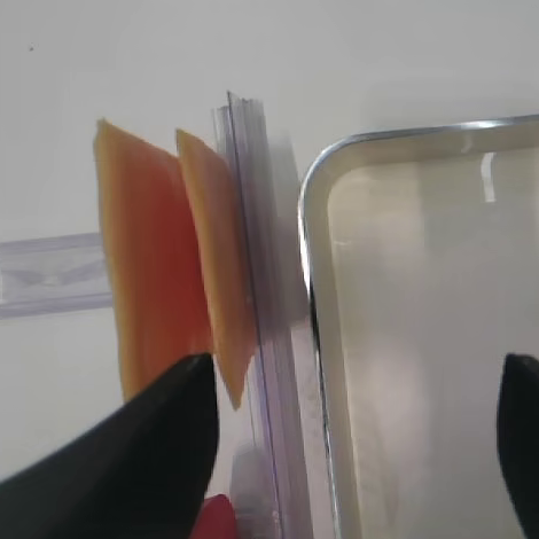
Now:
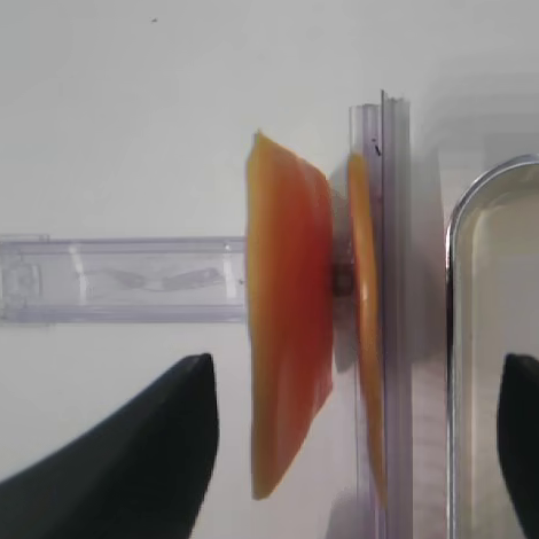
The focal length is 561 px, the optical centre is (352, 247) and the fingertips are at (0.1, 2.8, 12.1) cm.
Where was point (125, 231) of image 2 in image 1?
[23, 233]
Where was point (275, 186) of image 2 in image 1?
[123, 167]
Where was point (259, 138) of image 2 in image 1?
[103, 124]
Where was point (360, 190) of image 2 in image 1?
[191, 165]
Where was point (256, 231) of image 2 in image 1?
[108, 210]
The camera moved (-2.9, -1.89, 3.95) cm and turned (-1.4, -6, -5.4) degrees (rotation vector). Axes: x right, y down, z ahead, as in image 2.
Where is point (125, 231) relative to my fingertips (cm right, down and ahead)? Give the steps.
In image 1: (23, 233)
Lens distortion: small
Without the rotation = (23, 233) rotated by (1.4, 6, 5.4) degrees = (100, 194)
Parallax in y = 194 − 231 = -37 px
Pixels from centre = 194 − 247 = -53 px
Depth = (focal length × move down − pixels from centre × move ahead) / parallax = (561 × (-1.89) − (-53) × 3.95) / (-37) = (-1060.29 − (-209.35)) / (-37) = -850.94 / (-37) = 23.0 cm
Right of the camera = (x − centre x) × depth / focal length = (125 − 352) × 23.0 / 561 = -9.3 cm
Down from the camera = (y − centre y) × depth / focal length = (231 − 247) × 23.0 / 561 = -0.7 cm
Offset = (right, down, depth) − fingertips = (-9.3, -0.7, 23.0) − (0.1, 2.8, 12.1) = (-9.4, -3.5, 10.9) cm
Between the fingers? no
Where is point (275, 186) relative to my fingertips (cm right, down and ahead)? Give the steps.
In image 1: (123, 167)
Lens distortion: small
Without the rotation = (123, 167) rotated by (1.4, 6, 5.4) degrees = (197, 138)
Parallax in x = 197 − 275 = -78 px
Pixels from centre = 197 − 352 = -155 px
Depth = (focal length × move right − pixels from centre × move ahead) / parallax = (561 × (-2.9) − (-155) × 3.95) / (-78) = (-1626.9 − (-612.25)) / (-78) = -1014.65 / (-78) = 13.0 cm
Right of the camera = (x − centre x) × depth / focal length = (275 − 352) × 13.0 / 561 = -1.8 cm
Down from the camera = (y − centre y) × depth / focal length = (186 − 247) × 13.0 / 561 = -1.4 cm
Offset = (right, down, depth) − fingertips = (-1.8, -1.4, 13.0) − (0.1, 2.8, 12.1) = (-1.9, -4.2, 0.9) cm
Between the fingers? no
